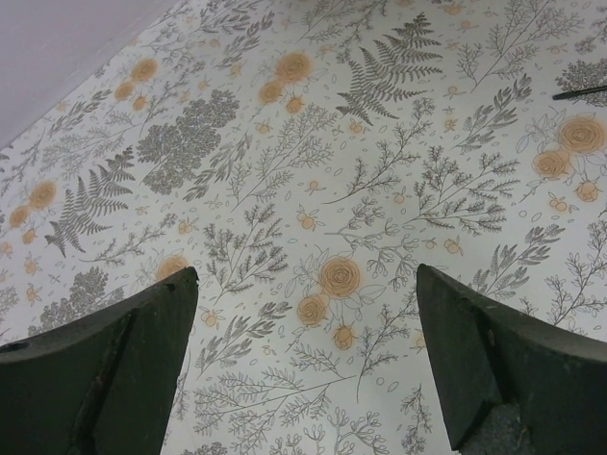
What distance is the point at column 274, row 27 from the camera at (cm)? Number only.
48.6

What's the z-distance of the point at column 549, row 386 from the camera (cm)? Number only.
6.6

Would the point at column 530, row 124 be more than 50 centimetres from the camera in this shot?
no

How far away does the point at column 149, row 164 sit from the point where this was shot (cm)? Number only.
46.5

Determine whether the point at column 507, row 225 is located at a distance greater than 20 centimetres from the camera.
yes

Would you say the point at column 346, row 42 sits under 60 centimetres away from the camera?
yes

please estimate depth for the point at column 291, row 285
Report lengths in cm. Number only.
36.8

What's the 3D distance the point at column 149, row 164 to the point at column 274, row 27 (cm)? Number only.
23.8

